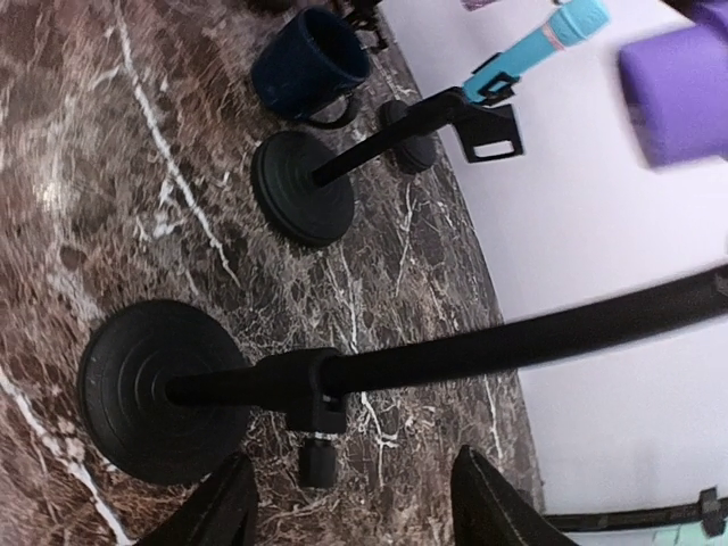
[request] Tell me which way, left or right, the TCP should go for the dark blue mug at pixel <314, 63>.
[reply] Left
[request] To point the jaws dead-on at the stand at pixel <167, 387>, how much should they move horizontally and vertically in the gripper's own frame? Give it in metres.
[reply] Left: 0.105m and down: 0.055m
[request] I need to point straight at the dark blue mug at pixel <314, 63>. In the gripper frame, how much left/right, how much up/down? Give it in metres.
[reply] Left: 0.033m and up: 0.119m
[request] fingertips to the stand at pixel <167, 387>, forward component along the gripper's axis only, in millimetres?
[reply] 88mm
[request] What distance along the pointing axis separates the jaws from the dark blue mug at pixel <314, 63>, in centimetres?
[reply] 27.2cm
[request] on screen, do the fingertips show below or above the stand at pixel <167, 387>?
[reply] Below
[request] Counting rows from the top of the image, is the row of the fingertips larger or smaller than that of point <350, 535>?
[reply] Smaller
